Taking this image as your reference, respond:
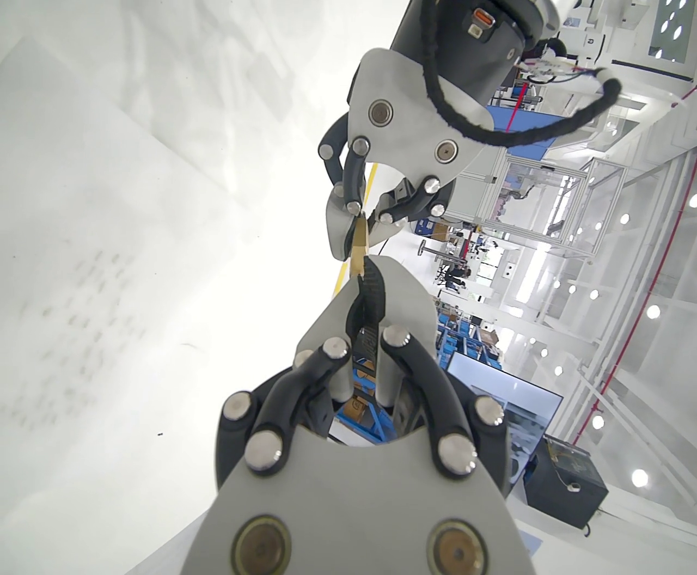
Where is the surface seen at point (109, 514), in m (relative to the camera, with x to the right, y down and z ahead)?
(-0.281, 0.279, 0.255)

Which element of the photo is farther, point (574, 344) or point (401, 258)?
point (574, 344)

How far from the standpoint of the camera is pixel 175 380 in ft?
0.928

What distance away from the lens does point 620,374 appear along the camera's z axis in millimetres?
4050

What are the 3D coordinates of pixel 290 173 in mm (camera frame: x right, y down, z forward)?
(-75, -129, 323)

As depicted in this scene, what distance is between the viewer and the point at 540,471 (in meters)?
2.892

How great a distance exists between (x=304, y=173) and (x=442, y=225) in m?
3.597

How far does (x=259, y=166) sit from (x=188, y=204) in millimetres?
90

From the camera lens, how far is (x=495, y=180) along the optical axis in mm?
2652

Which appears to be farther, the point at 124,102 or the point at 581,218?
the point at 581,218

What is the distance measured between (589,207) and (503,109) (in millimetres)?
3876

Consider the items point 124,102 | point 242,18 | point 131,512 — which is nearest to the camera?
point 124,102

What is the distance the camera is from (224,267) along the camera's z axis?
0.942ft

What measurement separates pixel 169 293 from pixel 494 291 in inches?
288.76

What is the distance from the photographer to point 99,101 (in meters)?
0.149

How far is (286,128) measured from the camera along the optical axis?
29.1cm

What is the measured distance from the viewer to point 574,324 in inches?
224.47

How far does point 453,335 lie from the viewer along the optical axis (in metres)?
5.232

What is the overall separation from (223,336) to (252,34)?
0.324 meters

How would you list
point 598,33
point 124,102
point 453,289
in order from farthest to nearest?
point 453,289 > point 598,33 > point 124,102

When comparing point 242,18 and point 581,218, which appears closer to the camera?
point 242,18

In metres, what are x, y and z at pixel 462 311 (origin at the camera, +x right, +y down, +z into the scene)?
(2.868, 0.906, 6.539)

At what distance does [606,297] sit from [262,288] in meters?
7.151
